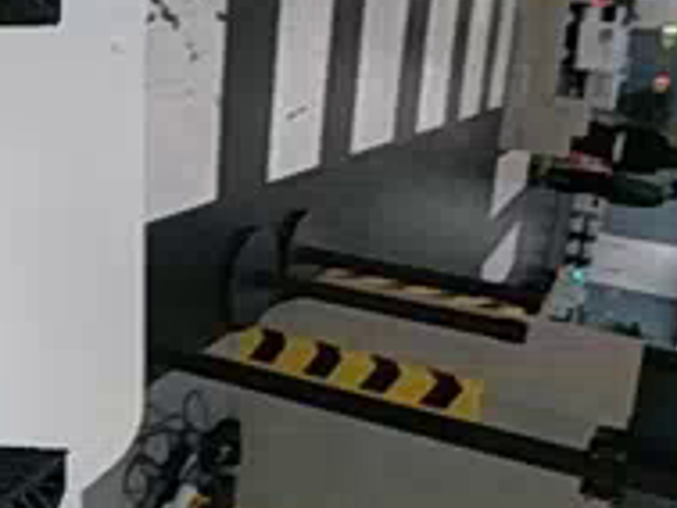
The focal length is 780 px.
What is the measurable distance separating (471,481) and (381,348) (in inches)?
19.37

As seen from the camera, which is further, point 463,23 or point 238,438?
point 463,23

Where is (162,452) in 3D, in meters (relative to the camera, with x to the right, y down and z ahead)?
(-0.491, 0.556, 2.201)

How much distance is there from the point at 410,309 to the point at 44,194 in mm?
1833

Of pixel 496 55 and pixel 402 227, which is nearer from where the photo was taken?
pixel 402 227

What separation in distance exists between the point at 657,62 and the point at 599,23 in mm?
4361

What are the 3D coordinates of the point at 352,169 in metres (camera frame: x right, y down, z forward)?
(0.060, -0.352, 3.238)

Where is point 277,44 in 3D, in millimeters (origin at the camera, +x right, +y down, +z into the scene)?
(-186, -643, 2370)

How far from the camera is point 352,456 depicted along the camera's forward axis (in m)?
2.411

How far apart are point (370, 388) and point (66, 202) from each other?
6.242 ft

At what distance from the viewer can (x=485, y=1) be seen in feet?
16.145

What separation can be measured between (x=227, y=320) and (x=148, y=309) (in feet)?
1.451

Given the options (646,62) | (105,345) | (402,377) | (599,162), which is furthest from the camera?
(646,62)

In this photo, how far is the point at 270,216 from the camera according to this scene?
2.582 metres

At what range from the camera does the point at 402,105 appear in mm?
3696

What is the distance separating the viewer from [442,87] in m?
4.304

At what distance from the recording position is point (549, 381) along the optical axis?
93.20 inches

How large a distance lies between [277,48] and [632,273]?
11.482 m

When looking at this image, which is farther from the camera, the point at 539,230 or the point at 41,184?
the point at 539,230

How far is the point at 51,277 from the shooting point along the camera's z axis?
0.509m

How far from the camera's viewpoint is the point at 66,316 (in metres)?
0.530

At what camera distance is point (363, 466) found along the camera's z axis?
240.6 centimetres

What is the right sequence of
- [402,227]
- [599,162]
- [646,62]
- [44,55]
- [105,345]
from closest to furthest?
[44,55]
[105,345]
[402,227]
[599,162]
[646,62]
